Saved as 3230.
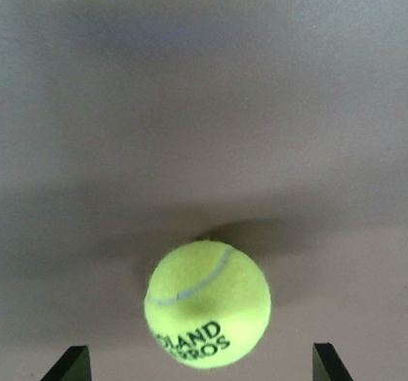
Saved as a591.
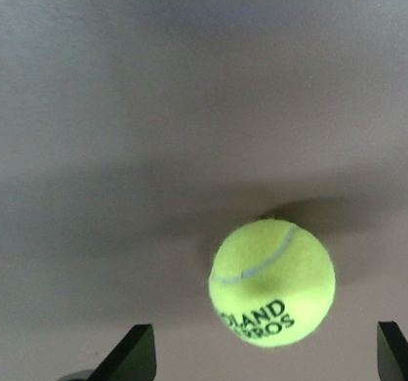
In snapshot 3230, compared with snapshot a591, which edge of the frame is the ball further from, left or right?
Right.
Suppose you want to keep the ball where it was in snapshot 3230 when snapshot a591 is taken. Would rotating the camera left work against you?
Yes.
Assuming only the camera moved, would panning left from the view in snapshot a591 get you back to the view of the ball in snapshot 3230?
No.
